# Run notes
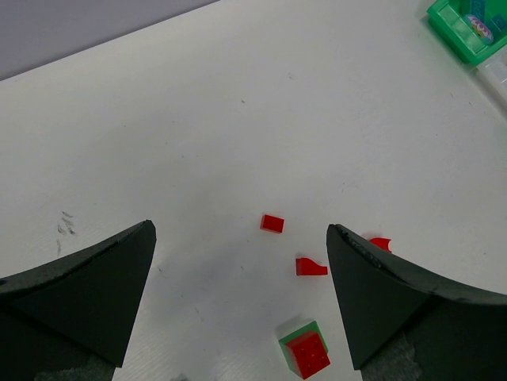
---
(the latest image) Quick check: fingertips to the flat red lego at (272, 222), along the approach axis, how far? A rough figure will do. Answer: 5 in
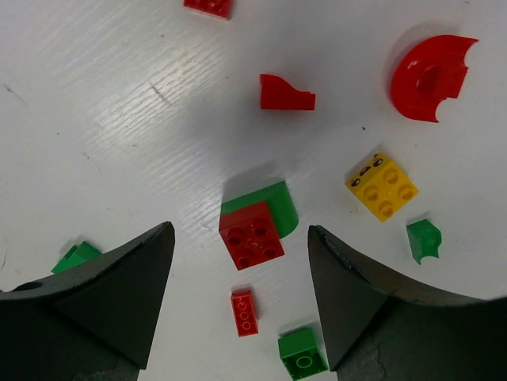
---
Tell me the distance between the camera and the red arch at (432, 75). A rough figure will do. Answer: 7 in
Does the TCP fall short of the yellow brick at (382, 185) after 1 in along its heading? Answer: Yes
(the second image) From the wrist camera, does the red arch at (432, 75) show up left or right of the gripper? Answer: Right
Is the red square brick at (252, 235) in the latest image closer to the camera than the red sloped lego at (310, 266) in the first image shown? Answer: Yes
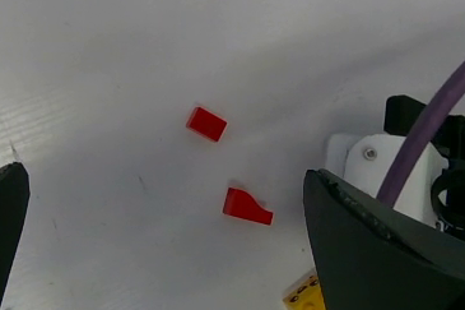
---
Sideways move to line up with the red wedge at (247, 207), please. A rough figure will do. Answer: 2 in to the right
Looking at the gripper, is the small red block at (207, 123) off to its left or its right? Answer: Right
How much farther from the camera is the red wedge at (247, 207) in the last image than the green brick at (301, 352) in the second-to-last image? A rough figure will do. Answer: 4 in
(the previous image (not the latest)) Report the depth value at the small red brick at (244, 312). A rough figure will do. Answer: 9 in
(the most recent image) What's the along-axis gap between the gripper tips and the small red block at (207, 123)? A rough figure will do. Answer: 5 in
